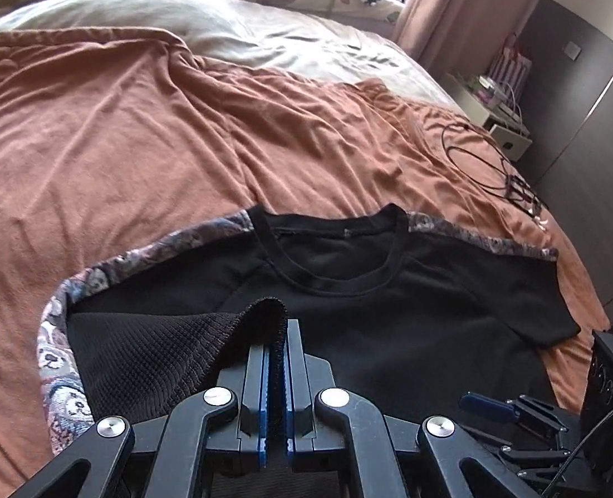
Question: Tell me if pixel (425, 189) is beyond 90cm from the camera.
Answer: no

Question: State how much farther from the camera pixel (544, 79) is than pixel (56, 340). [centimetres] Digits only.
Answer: 110.8

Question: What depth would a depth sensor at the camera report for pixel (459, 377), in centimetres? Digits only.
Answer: 35.5

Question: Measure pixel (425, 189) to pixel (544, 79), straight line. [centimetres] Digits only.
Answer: 155.0

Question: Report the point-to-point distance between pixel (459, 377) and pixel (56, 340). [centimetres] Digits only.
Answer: 40.6

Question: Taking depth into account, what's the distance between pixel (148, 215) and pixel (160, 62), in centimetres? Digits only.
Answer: 31.7

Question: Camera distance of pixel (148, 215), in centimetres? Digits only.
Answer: 32.2

